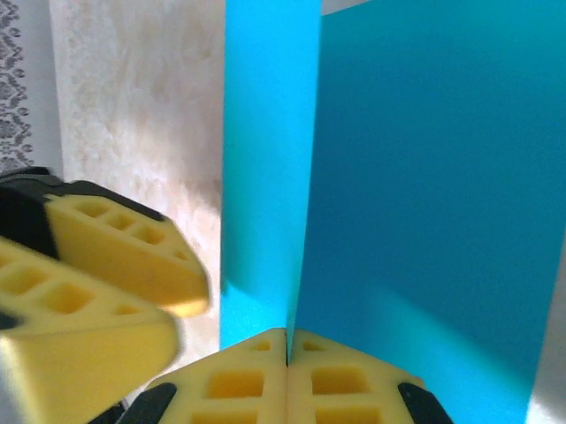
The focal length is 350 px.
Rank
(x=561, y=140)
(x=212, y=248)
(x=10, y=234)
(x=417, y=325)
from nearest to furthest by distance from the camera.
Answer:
(x=561, y=140), (x=417, y=325), (x=10, y=234), (x=212, y=248)

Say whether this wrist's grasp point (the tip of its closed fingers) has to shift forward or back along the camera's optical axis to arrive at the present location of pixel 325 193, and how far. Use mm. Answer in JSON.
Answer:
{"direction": "forward", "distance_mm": 36}

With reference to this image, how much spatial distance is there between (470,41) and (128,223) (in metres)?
0.123

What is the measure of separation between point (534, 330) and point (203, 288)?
0.093 metres

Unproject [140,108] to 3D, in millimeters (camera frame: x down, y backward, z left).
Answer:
(-83, -267, 110)

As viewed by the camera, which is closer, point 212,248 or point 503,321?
point 503,321

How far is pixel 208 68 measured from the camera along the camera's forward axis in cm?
18.3

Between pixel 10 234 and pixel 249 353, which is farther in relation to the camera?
pixel 10 234

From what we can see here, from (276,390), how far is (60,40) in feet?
1.910

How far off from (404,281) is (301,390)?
0.191ft

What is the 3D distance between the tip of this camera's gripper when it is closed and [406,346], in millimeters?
42

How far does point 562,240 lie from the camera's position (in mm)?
76

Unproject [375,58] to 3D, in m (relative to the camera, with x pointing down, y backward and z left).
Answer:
(-0.049, -0.107, -0.029)

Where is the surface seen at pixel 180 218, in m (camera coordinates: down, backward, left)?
(0.002, -0.230, 0.068)

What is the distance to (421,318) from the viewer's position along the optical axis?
0.104m

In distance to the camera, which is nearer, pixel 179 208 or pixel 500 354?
pixel 500 354

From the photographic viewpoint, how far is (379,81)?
0.350 feet

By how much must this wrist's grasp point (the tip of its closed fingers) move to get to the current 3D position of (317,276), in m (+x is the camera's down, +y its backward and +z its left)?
(-0.012, -0.044, -0.013)

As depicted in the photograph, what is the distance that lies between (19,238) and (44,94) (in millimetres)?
587

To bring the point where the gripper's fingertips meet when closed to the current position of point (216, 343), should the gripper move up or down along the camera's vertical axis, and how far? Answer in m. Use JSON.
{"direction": "down", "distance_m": 0.042}

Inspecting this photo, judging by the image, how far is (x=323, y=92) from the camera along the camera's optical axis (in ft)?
0.408

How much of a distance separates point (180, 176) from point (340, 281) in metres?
0.139

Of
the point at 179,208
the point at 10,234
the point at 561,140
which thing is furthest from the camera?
the point at 179,208

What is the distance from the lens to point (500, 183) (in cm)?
8.4

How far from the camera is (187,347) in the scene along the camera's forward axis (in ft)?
0.804

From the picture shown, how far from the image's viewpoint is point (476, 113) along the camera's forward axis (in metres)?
0.087

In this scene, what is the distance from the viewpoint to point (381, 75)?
106mm
